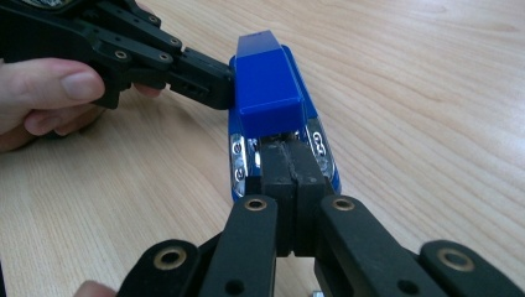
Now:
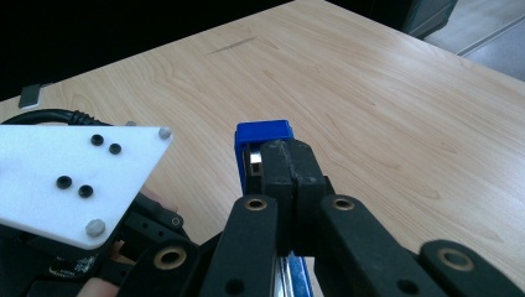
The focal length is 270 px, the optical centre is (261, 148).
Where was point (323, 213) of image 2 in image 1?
on the gripper
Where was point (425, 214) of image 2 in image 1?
[429, 25]
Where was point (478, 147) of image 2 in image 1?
out of view
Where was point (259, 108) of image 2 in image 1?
out of view
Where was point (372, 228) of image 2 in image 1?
on the gripper
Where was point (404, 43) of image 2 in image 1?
out of view
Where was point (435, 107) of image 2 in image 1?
out of view
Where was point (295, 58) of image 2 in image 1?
out of view
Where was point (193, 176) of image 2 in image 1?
[184, 39]
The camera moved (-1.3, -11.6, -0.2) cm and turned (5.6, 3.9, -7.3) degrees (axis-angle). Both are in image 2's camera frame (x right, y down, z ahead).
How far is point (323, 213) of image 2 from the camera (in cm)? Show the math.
Same point in image 1: it moves with the camera, so can't triangulate
Depth ≈ 7.0 cm
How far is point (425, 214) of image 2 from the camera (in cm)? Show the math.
Same point in image 1: (429, 25)
Lens distortion: small
Corrected for the turn = (429, 25) rotated by (-5.6, -3.9, 7.3) degrees = (411, 79)
Parallax in y = 79 - 214 = -135 px
Pixels from centre = 79 - 148 = -69 px
Depth = (focal length × move down - pixels from centre × move ahead) / parallax = (270 × (-11.6) - (-69) × (-0.2)) / (-135) = (-3132 - 13.8) / (-135) = -3145.8 / (-135) = 23.3 cm
